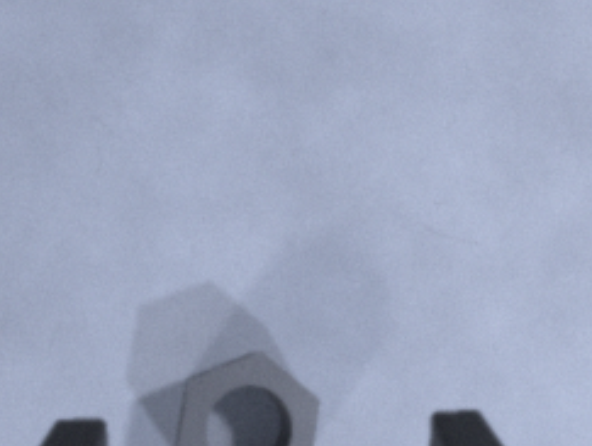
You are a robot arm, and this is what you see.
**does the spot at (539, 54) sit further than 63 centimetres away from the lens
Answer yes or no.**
no

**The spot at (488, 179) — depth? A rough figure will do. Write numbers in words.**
twenty-eight centimetres

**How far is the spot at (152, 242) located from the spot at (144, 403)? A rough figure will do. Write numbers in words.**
five centimetres

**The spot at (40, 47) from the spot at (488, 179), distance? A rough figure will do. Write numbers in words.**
sixteen centimetres

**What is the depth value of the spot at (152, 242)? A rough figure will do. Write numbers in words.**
twenty-five centimetres

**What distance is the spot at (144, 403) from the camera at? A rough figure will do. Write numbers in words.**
twenty-five centimetres

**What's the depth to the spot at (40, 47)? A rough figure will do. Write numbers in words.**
twenty-six centimetres

